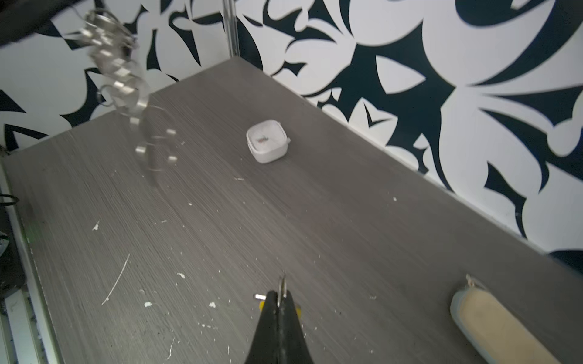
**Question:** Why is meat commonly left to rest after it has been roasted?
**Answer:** Resting allows the juices to redistribute, so that the meat stays moist when it is carved.

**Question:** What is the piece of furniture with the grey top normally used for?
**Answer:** It is normally used as a flat surface on which to place items or work.

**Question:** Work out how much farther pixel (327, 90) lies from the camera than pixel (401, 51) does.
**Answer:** 18.1 cm

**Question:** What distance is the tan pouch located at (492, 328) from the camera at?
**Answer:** 29.8 cm

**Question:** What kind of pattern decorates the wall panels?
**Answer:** Large white floral shapes on a dark background

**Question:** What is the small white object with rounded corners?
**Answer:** A small white case

